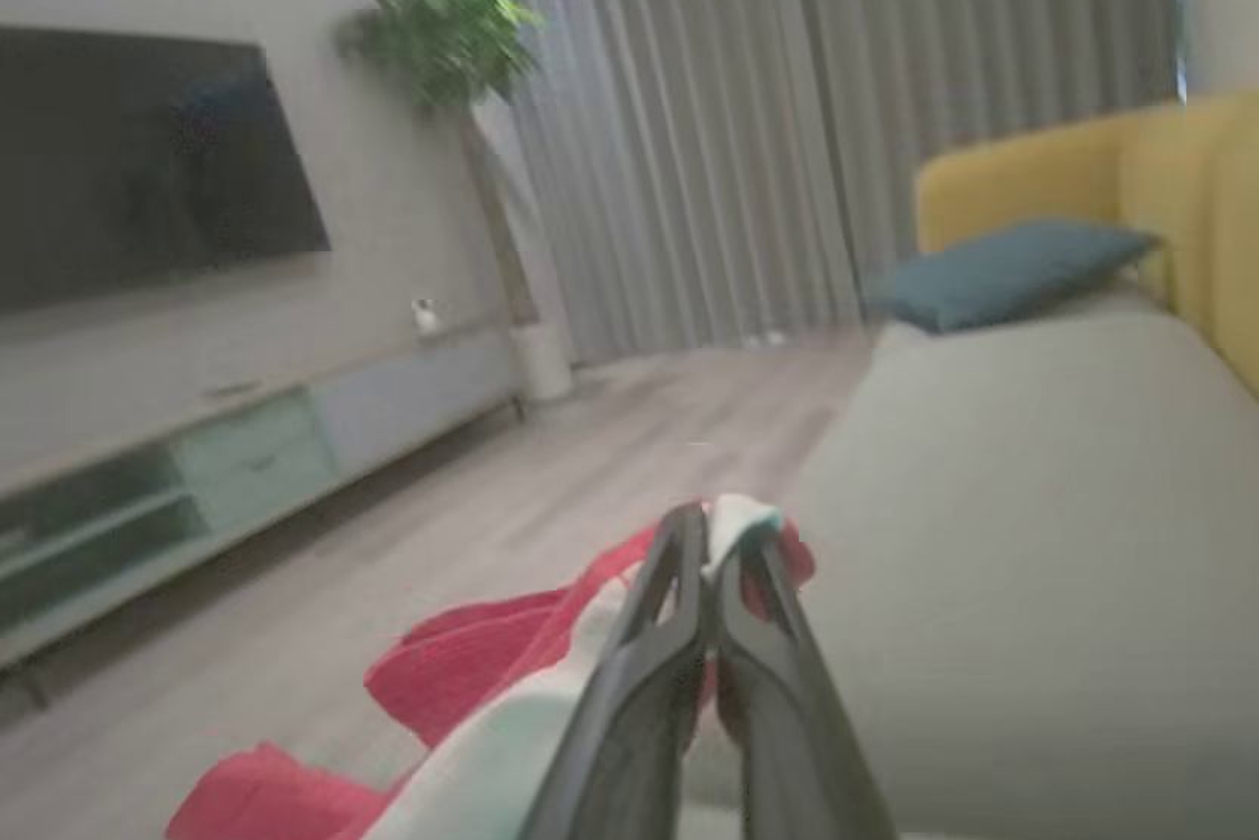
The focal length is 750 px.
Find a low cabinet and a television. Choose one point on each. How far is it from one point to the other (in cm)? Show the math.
Low cabinet: pixel (188, 498), depth ~ 197.5 cm
Television: pixel (61, 159), depth ~ 196.5 cm
Difference in the image plane ~ 99.4 cm
Depth difference = 197.5 - 196.5 = 1.0 cm
Straight-line distance = sqrt(difference in the image plane**2 + depth difference**2) = sqrt(99.4**2 + 1.0**2) = 99.4 cm
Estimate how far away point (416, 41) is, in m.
2.991
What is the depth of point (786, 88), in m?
3.384
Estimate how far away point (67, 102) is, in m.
1.991
